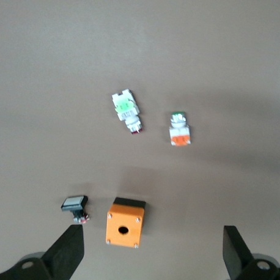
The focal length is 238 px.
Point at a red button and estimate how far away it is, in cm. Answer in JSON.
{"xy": [126, 109], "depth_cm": 44.9}
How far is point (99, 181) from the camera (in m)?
0.53
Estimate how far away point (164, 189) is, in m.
0.53
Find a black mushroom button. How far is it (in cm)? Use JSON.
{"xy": [75, 205], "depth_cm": 51.6}
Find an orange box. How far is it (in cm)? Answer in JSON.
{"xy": [124, 222], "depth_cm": 48.3}
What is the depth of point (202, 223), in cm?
54.9
